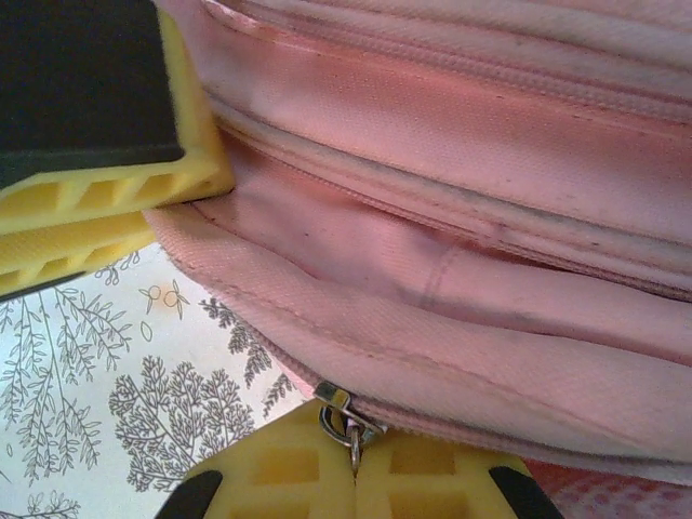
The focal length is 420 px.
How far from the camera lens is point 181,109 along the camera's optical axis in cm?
8.0

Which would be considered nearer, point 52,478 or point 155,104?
point 155,104

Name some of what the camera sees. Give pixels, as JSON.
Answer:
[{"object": "bag", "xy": [487, 216]}]

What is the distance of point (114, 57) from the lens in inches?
2.85

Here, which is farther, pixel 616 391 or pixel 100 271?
pixel 100 271

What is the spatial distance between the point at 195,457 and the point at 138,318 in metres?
0.063

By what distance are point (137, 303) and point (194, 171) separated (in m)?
0.126

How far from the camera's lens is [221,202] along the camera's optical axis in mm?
95

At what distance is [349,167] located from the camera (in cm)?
8.7

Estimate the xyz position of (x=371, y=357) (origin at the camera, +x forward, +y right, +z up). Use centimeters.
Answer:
(6.6, 0.3, -1.5)

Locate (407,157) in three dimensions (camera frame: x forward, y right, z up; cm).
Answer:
(7.9, 1.1, 1.9)

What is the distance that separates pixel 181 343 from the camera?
6.85 inches

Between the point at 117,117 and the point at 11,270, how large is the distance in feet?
0.127

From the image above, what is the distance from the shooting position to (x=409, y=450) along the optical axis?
70 mm

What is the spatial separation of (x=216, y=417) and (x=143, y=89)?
0.129 m

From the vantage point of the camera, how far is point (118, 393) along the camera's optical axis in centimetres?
17.7

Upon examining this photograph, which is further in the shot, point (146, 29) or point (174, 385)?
point (174, 385)

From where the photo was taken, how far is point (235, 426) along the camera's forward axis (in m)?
0.161
